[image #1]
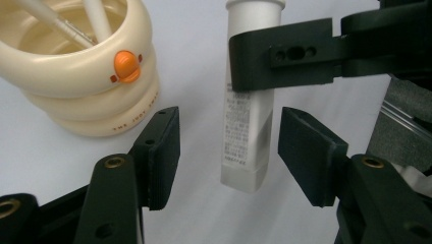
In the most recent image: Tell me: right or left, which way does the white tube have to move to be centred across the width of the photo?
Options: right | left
right

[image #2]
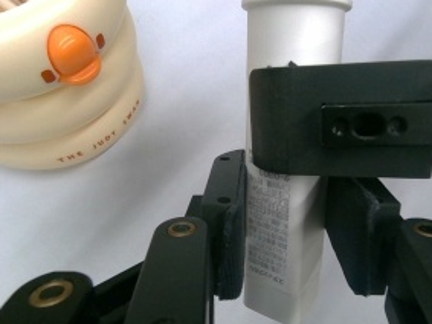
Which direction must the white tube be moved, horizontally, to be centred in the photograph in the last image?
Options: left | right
left

